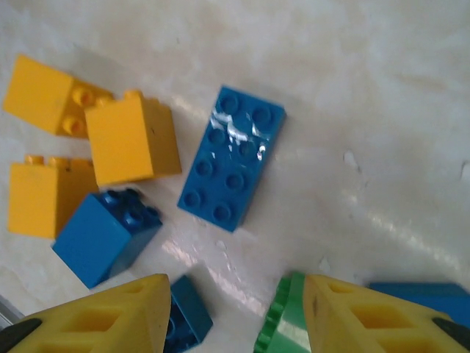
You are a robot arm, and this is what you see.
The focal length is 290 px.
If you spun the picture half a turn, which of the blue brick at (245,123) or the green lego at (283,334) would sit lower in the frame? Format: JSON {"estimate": "the blue brick"}
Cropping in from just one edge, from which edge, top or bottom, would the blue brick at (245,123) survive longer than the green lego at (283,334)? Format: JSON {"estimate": "bottom"}
